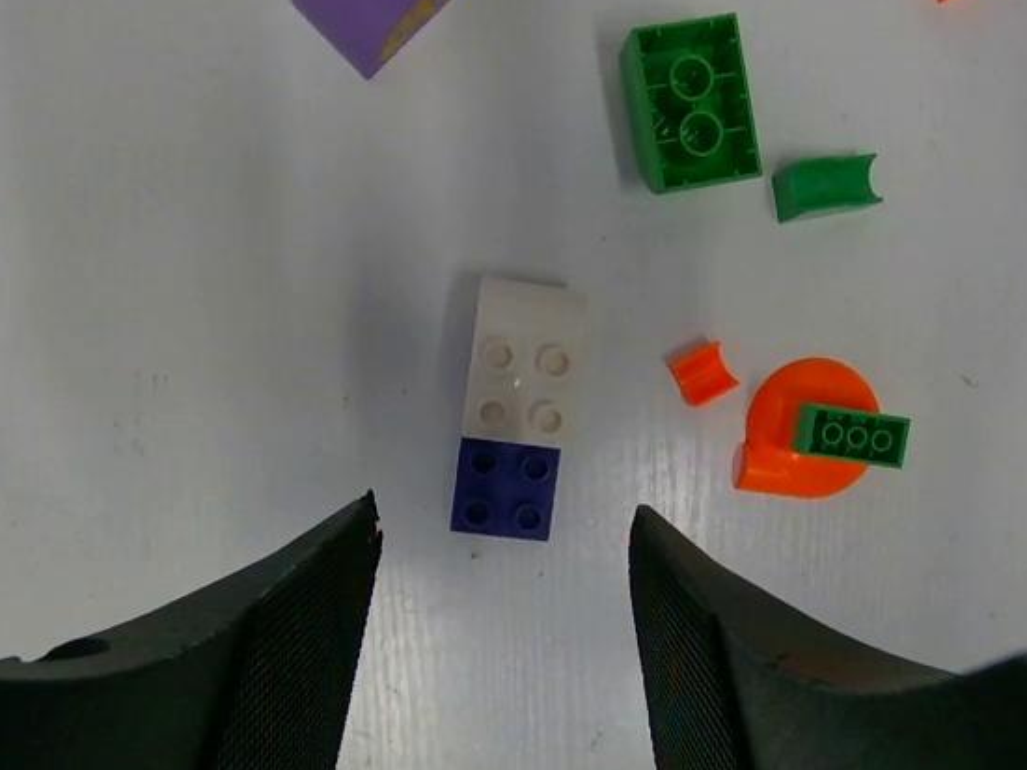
Q1. Which direction, right or left as seen in the image, should the green brick at column 690, row 103 be nudged to get it farther from the white brick at column 528, row 357?
A1. right

Q2. Scanning the photo from the right edge inward, does the green brick at column 690, row 103 show up earlier than the white brick at column 528, row 357?
A2. yes

